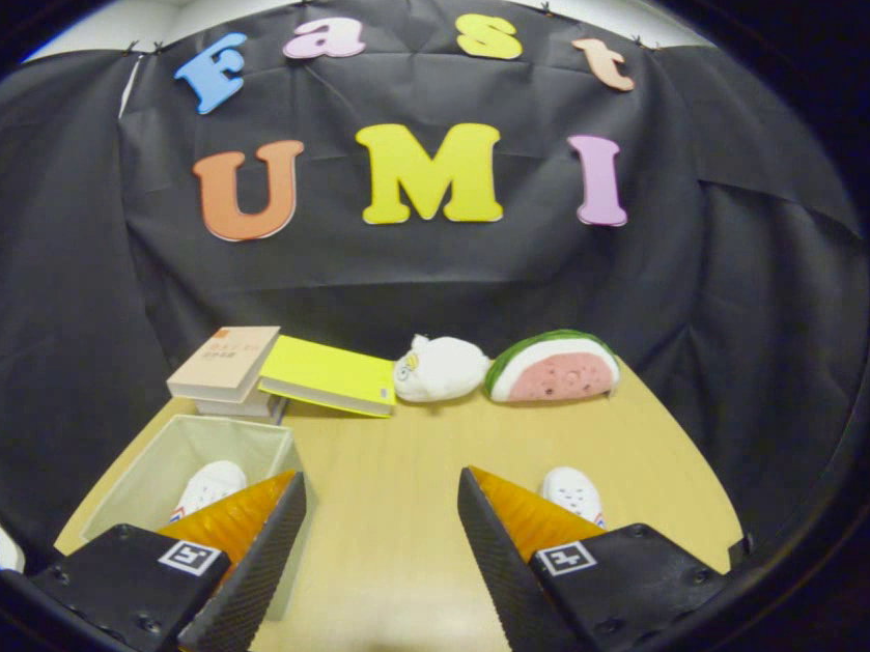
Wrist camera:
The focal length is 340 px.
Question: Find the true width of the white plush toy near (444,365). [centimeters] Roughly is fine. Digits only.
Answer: 19

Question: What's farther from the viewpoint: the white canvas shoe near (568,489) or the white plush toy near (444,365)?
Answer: white plush toy

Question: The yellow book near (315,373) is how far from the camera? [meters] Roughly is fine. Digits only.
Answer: 0.62

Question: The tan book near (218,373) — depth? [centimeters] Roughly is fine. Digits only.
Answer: 57

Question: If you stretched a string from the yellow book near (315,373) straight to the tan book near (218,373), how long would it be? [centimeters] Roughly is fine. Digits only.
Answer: 19

